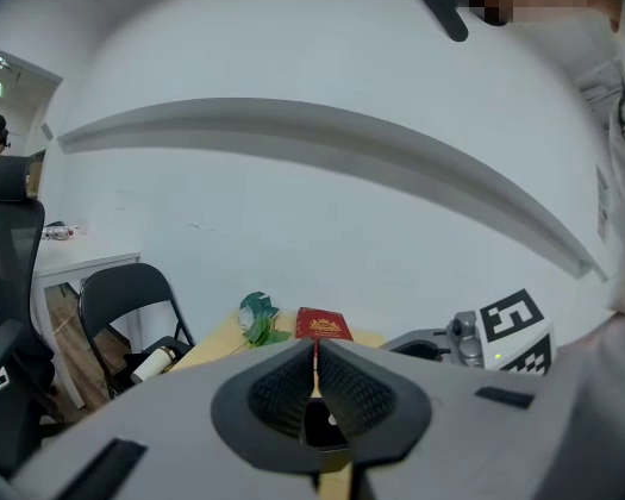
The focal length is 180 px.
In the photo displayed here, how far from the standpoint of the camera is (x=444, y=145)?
0.466m

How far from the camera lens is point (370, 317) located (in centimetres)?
69.9

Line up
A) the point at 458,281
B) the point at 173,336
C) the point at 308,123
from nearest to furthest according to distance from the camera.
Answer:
the point at 308,123 → the point at 458,281 → the point at 173,336

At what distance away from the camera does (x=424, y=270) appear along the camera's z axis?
65.9 cm

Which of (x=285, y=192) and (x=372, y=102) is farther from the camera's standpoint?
(x=285, y=192)

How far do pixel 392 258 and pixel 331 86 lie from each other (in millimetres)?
653

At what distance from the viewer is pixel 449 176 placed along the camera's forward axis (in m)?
0.605

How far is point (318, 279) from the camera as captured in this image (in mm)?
698

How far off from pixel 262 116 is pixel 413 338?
82.2cm

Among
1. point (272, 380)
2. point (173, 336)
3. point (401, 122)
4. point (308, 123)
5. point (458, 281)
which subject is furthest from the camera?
point (173, 336)

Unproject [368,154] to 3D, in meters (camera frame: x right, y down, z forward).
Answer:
(0.214, -0.370, 0.625)

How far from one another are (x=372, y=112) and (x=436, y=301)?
0.770 m

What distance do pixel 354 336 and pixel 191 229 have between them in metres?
0.833

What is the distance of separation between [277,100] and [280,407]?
70.9 cm

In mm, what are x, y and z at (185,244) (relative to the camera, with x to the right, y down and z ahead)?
(-588, -25, 732)

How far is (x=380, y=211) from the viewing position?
648mm

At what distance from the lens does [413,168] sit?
2.021 ft

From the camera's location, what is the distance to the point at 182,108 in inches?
22.25

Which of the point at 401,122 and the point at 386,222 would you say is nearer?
the point at 401,122

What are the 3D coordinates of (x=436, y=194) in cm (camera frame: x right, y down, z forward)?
(49.7, -22.4, 62.0)

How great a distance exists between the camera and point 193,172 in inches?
27.17

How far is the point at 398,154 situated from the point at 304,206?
427 mm
